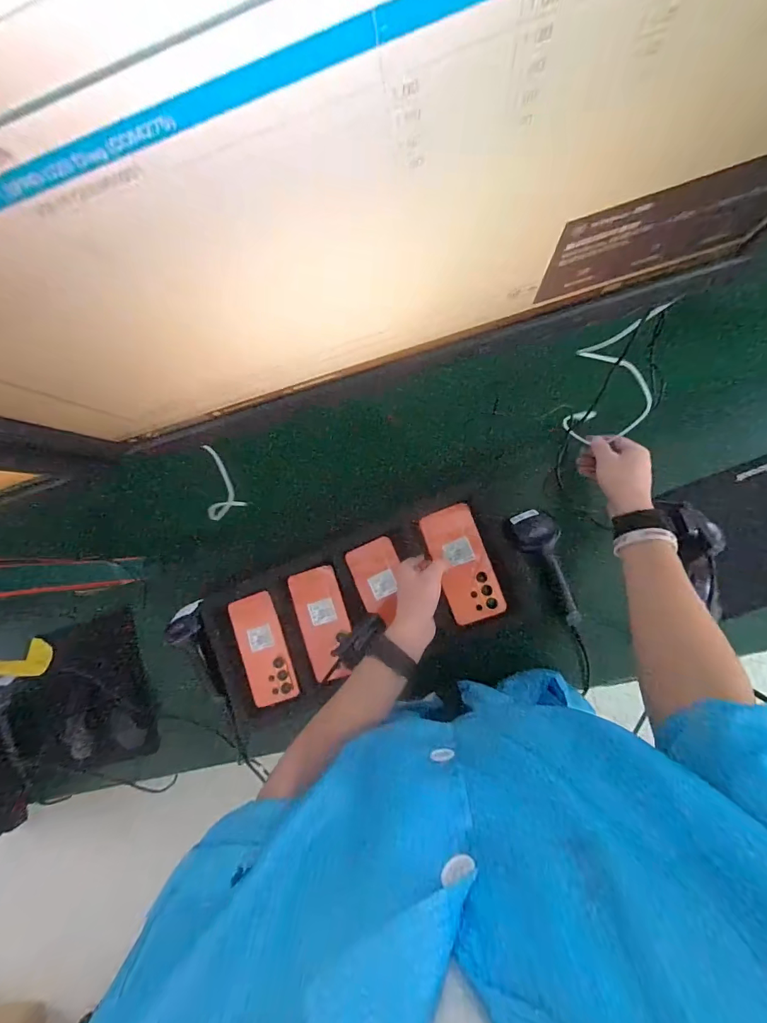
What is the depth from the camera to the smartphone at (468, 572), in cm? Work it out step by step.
Opposite edges: (442, 508), (484, 620)
Real size across the view ≈ 17.6 cm
Size in pixels = √((484 − 442)² + (620 − 508)²) = 120 px
Focal length ≈ 400 px
Distance = focal length × real size / size in pixels = 400 × 17.6 / 120 = 58.7 cm
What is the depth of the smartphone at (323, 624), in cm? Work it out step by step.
Opposite edges: (290, 575), (323, 681)
Real size across the view ≈ 17.0 cm
Size in pixels = √((323 − 290)² + (681 − 575)²) = 111 px
Distance = focal length × real size / size in pixels = 400 × 17.0 / 111 = 61.3 cm
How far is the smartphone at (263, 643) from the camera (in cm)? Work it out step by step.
Opposite edges: (248, 596), (279, 704)
Real size across the view ≈ 17.7 cm
Size in pixels = √((279 − 248)² + (704 − 596)²) = 112 px
Distance = focal length × real size / size in pixels = 400 × 17.7 / 112 = 63.2 cm
